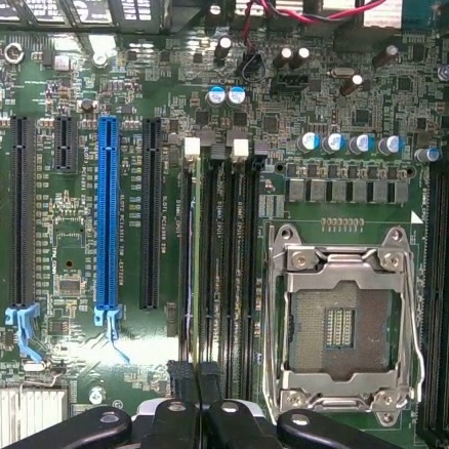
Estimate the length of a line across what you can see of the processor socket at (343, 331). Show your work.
Physical size ~ 8.4 cm
Endpoints: (341, 410), (346, 245)
Size in pixels = sqrt((346 - 341)**2 + (410 - 245)**2) = 165 px
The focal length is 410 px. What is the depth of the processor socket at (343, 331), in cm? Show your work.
Distance = focal length * physical size / size in pixels = 410 * 8.4 / 165 = 20.9 cm
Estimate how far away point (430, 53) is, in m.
0.20
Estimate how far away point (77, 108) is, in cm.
19.6
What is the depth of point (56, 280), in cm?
20.0
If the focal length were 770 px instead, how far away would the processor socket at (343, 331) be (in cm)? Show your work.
Distance = focal length * physical size / size in pixels = 770 * 8.4 / 165 = 39.2 cm
